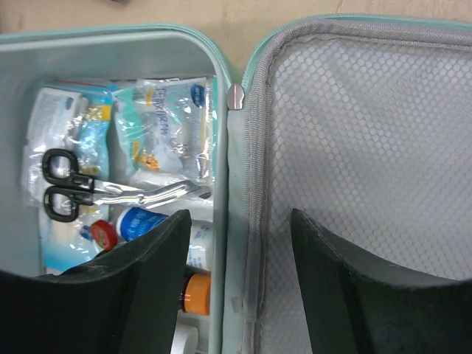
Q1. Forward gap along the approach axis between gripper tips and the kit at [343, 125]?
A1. ~3.3 cm

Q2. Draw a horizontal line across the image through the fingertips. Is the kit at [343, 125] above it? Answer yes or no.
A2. yes

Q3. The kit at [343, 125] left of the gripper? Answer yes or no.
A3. no

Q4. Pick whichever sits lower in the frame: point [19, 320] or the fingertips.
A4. point [19, 320]

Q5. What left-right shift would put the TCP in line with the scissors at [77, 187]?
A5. 13.1 cm to the left

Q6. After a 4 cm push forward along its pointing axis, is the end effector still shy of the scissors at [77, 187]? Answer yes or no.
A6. yes

